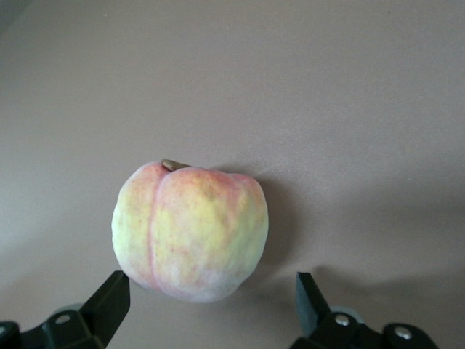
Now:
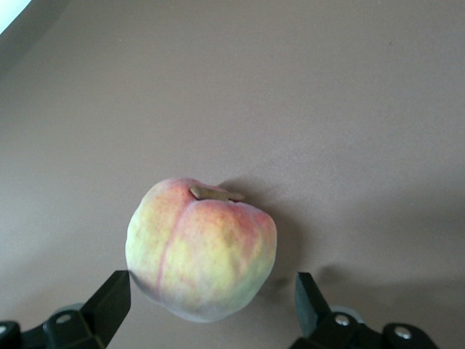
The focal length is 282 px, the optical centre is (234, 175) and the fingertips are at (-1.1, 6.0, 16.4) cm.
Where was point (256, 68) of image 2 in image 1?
[249, 42]
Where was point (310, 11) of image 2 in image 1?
out of view
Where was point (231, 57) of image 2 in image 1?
[222, 31]
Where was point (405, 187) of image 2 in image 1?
[402, 161]
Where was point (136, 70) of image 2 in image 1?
[123, 47]
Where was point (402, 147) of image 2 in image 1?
[400, 121]
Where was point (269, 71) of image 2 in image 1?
[262, 44]
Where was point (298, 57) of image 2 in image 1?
[292, 28]
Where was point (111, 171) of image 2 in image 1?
[98, 153]
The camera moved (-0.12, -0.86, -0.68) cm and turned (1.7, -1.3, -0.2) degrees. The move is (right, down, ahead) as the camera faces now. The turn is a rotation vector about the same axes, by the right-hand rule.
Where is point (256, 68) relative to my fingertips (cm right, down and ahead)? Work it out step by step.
In image 1: (249, 42)
Lens distortion: small
Corrected for the turn = (249, 42) rotated by (-1.7, 1.3, 0.2) degrees = (256, 52)
Parallax in y = 52 - 68 = -16 px
Pixels from centre = 52 - 175 = -123 px
Depth = (focal length * move down - pixels from centre * move ahead) / parallax = (282 * (-0.86) - (-123) * (-0.68)) / (-16) = (-242.52 - 83.64) / (-16) = -326.16 / (-16) = 20.4 cm
Right of the camera = (x - centre x) * depth / focal length = (256 - 234) * 20.4 / 282 = 1.6 cm
Down from the camera = (y - centre y) * depth / focal length = (68 - 175) * 20.4 / 282 = -7.7 cm
From the fingertips = (right, down, depth) - fingertips = (1.6, -7.7, 20.4) - (-1.1, 6.0, 16.4) = (2.7, -13.7, 4.0) cm
Between the fingers? no
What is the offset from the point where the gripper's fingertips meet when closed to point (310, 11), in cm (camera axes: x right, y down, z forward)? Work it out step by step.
In image 1: out of view, so can't triangulate
Estimated depth ~ 18.2 cm
Right of the camera = (x - centre x) * depth / focal length = (310 - 234) * 18.2 / 282 = 4.9 cm
Down from the camera = (y - centre y) * depth / focal length = (11 - 175) * 18.2 / 282 = -10.6 cm
From the fingertips = (right, down, depth) - fingertips = (4.9, -10.6, 18.2) - (-1.1, 6.0, 16.4) = (6.0, -16.6, 1.8) cm
Between the fingers? no
